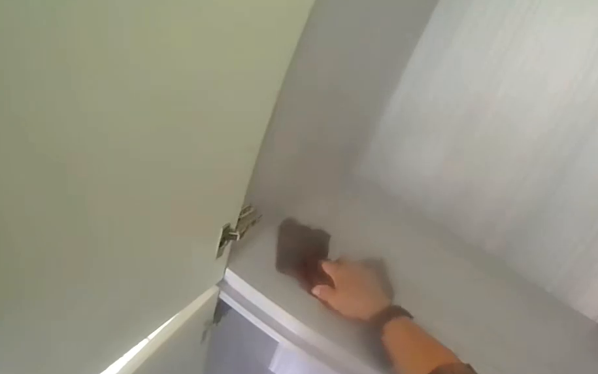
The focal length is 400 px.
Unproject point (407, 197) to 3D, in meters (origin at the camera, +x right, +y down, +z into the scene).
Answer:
(0.271, 0.027, 0.989)

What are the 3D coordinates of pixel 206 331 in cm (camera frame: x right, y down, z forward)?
(-17.4, 25.3, 67.6)

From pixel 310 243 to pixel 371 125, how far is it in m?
0.399

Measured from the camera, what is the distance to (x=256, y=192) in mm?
1063

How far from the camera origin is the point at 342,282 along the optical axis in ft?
2.031

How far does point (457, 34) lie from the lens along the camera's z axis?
83.1 centimetres

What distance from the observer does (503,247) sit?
2.987 ft

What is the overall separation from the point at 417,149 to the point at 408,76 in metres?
0.183

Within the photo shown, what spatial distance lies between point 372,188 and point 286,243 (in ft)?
1.221

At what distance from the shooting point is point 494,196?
885 millimetres

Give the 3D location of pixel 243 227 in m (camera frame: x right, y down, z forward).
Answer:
(-0.083, 0.060, 0.600)

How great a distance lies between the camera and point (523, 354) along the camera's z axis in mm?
933

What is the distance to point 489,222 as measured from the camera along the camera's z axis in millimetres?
912

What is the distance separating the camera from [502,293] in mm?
940

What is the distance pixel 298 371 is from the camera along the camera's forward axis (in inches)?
60.89

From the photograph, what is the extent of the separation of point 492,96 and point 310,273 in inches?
22.48
